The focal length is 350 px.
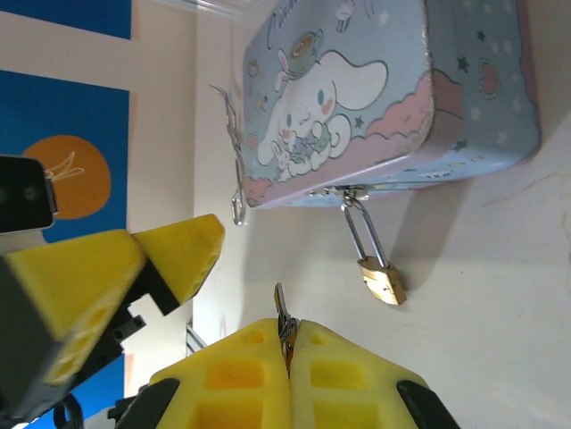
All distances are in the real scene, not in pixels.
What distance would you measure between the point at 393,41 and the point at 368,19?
2.1cm

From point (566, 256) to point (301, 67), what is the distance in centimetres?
15.8

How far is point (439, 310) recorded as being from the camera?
0.200 m

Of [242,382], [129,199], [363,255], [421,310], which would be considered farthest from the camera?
[129,199]

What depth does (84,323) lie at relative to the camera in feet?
0.399

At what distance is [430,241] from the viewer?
0.207m

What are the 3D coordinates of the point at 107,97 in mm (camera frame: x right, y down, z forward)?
(-357, -235, 707)

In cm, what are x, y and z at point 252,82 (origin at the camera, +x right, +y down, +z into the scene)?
(-2.2, -9.8, 26.2)

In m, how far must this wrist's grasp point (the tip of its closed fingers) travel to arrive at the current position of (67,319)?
0.077

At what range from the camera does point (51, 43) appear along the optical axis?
66.7 centimetres

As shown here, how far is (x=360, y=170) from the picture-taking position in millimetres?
152

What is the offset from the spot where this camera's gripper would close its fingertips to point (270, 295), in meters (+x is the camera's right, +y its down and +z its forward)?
(-0.015, 0.059, 0.304)

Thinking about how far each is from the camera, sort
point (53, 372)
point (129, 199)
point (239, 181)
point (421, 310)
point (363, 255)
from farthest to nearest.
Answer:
point (129, 199) > point (239, 181) > point (363, 255) > point (421, 310) > point (53, 372)

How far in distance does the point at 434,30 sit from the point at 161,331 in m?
0.763

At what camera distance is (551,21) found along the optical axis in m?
0.153

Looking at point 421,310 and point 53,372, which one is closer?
point 53,372

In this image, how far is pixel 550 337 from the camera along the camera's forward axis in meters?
0.150

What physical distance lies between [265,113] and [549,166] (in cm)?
16.5

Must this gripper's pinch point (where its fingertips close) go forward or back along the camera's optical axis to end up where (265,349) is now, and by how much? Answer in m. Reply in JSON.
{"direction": "back", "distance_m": 0.017}

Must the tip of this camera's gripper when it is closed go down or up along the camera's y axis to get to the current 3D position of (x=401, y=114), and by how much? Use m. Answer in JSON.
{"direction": "up", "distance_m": 0.071}

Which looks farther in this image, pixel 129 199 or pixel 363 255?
pixel 129 199

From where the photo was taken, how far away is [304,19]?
196mm

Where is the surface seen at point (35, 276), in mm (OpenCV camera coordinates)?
(-83, 21, 117)

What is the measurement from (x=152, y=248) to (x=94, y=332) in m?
0.092

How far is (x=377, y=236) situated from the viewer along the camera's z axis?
0.246 meters

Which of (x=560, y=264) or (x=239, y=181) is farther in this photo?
(x=239, y=181)

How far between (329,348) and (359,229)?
19.4 cm
